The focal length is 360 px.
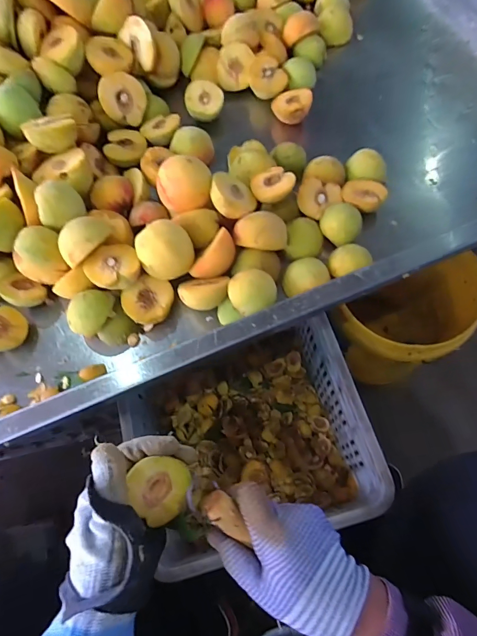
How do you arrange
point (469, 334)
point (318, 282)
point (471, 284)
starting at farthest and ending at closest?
point (471, 284)
point (469, 334)
point (318, 282)

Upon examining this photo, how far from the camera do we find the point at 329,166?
52.4 cm

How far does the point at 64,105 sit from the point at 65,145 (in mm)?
71

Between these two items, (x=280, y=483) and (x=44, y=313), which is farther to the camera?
(x=280, y=483)

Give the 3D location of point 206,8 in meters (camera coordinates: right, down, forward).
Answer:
(-0.055, -0.549, 0.736)

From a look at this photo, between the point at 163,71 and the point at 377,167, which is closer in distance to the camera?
the point at 377,167

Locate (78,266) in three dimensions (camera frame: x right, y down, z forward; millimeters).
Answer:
(-191, -57, 452)

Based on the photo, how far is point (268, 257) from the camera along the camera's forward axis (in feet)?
1.53

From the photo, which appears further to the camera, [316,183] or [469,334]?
[469,334]

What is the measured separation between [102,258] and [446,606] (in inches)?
19.08

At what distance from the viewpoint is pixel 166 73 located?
0.67 metres

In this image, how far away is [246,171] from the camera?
522mm

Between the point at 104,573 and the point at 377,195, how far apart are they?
0.52m

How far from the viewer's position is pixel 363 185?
20.47 inches

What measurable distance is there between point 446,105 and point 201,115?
0.40 m

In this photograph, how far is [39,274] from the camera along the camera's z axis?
46.9 centimetres

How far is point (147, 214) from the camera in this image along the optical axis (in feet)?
1.65

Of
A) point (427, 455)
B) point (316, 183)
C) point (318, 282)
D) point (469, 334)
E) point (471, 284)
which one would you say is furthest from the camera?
point (427, 455)

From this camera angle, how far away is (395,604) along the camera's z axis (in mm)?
243

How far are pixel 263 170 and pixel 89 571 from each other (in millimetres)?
487

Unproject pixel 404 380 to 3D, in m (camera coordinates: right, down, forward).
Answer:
(0.362, 0.139, 0.756)

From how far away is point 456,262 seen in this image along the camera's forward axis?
688 millimetres

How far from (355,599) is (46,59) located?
2.423 feet
